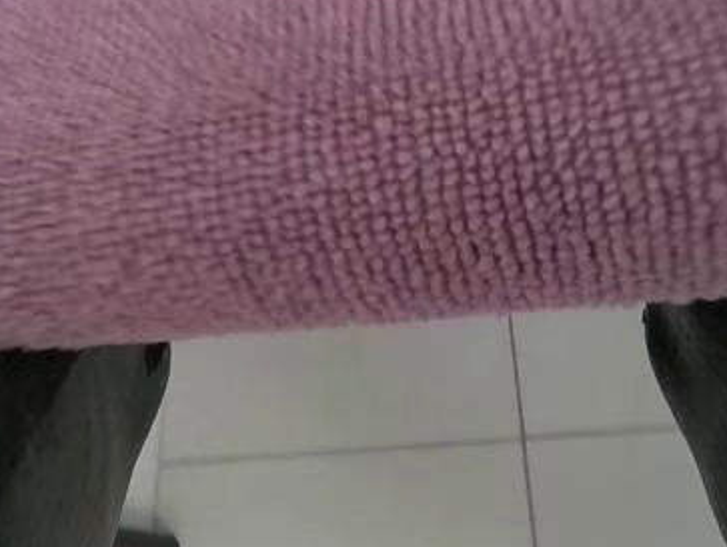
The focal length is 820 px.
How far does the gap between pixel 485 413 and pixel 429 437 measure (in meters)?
0.06

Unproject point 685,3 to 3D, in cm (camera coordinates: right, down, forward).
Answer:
(2.5, -2.1, 6.3)

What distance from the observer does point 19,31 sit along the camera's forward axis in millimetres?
75

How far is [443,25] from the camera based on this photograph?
0.216 ft

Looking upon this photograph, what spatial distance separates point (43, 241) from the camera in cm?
6.6

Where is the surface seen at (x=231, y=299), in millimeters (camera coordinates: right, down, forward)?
(-11, 2, 68)

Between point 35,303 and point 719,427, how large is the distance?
6.5 centimetres

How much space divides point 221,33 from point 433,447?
0.76 meters

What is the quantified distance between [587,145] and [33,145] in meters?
0.05

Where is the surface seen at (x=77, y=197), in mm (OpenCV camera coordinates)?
(-23, -6, 66)

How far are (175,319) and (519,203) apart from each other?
0.03 m

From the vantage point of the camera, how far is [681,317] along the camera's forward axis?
0.09 metres

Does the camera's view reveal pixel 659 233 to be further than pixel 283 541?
No

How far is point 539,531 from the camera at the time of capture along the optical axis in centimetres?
74.3

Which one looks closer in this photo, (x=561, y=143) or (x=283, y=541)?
(x=561, y=143)

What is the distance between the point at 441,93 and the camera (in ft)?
0.21

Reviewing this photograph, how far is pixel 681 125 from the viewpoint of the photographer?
0.199 ft

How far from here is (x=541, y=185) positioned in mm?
62

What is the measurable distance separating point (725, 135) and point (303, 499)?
31.29 inches

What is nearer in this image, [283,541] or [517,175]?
[517,175]

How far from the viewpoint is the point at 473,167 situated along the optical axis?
63 mm
